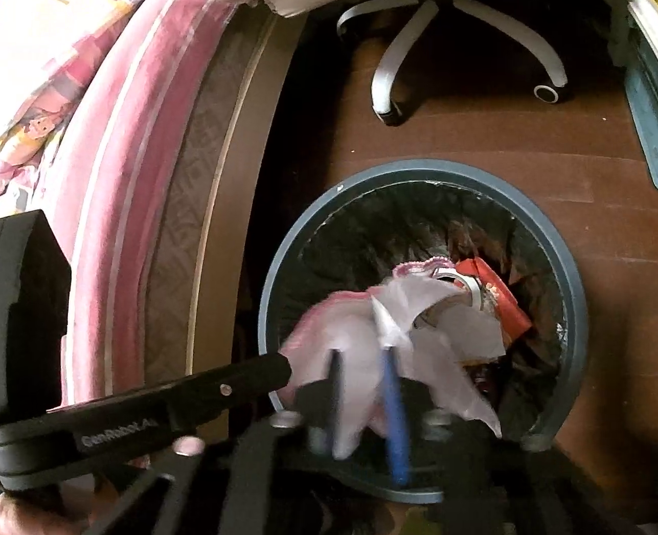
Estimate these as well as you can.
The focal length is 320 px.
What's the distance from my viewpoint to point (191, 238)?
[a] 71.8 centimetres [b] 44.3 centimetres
b

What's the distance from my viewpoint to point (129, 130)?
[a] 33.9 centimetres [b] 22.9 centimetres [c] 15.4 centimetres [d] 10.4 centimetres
a

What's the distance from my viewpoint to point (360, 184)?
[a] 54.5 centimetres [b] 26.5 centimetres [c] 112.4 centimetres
b

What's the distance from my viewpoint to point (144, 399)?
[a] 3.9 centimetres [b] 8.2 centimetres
b

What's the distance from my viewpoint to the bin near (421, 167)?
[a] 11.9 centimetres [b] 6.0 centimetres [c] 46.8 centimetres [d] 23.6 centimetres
d

